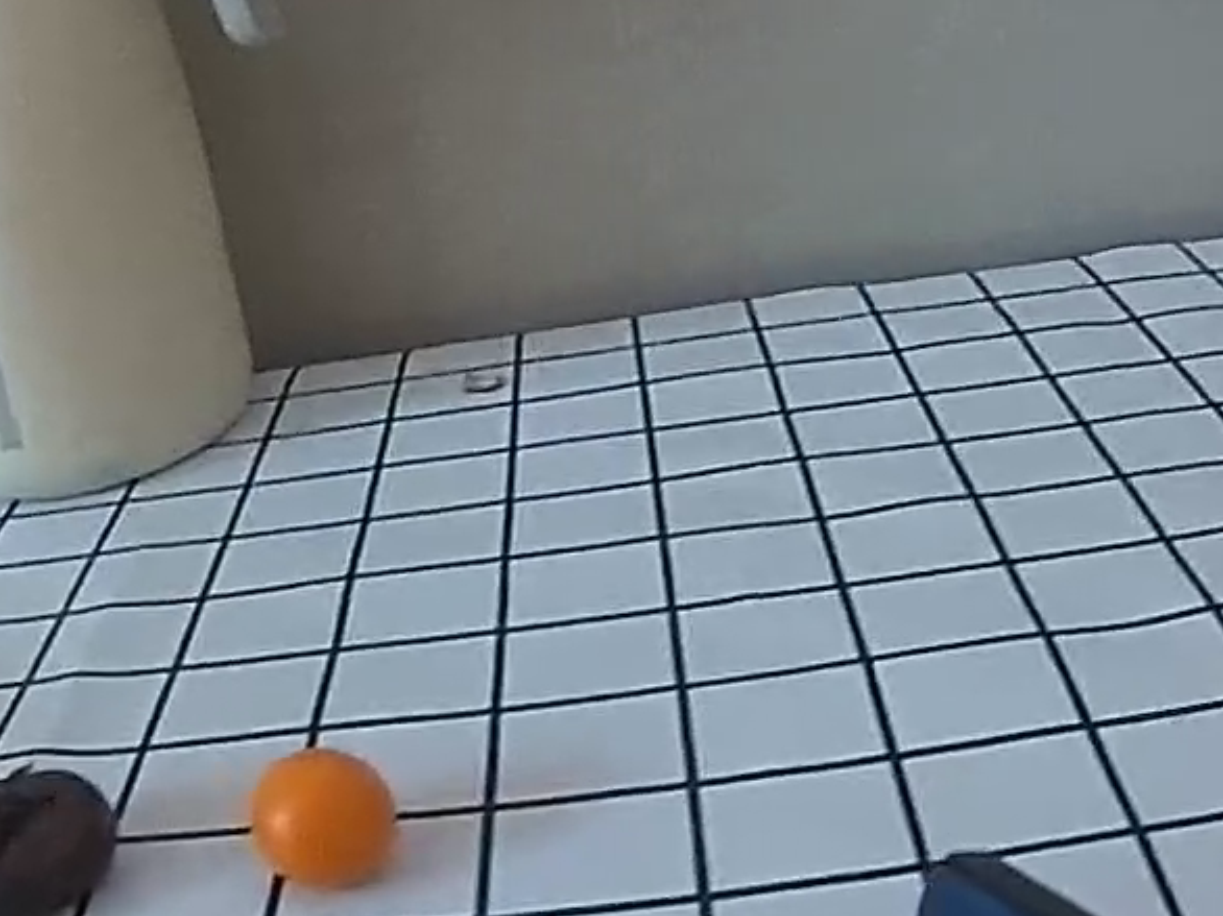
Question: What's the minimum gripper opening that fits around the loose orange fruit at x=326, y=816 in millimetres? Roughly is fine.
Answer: 32 millimetres

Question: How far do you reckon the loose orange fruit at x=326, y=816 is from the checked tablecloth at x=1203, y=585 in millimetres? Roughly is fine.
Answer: 233 millimetres

